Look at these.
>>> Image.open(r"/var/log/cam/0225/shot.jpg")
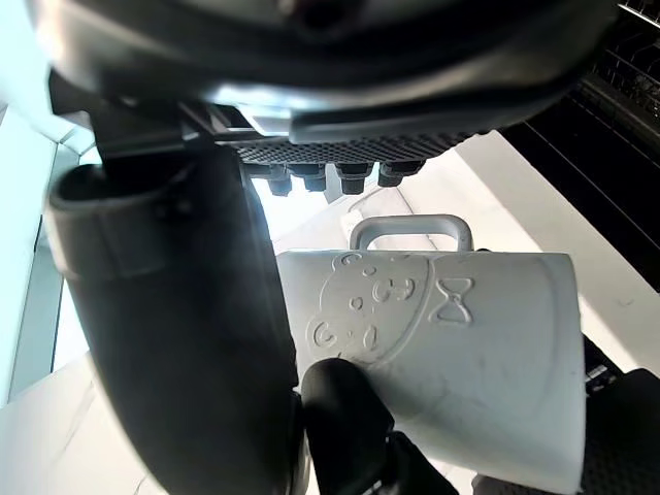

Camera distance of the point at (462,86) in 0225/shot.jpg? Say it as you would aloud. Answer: five centimetres
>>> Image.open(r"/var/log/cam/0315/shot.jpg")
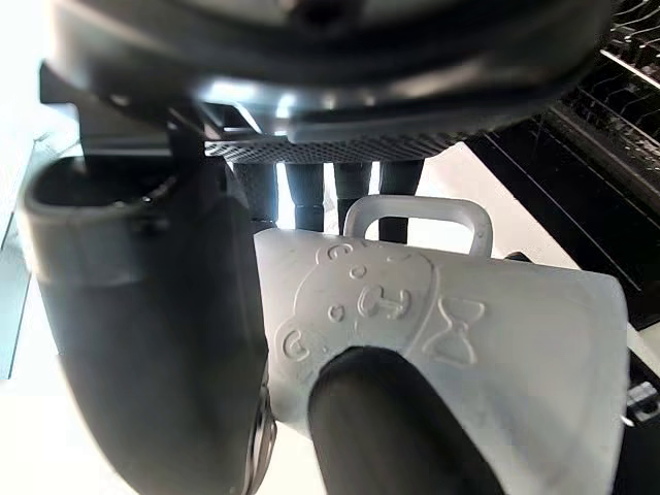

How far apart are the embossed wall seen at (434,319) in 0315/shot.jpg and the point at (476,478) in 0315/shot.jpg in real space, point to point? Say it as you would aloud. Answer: three centimetres
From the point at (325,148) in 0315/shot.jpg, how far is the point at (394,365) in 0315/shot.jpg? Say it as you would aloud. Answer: five centimetres
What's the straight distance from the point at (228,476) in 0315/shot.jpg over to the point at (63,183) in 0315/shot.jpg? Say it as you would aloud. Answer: five centimetres
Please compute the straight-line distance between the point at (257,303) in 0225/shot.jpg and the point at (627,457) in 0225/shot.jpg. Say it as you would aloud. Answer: twelve centimetres
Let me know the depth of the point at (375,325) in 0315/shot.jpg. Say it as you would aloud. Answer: seven centimetres
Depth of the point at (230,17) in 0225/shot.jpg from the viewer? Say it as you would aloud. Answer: four centimetres
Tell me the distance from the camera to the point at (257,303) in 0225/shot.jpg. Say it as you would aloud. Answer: six centimetres
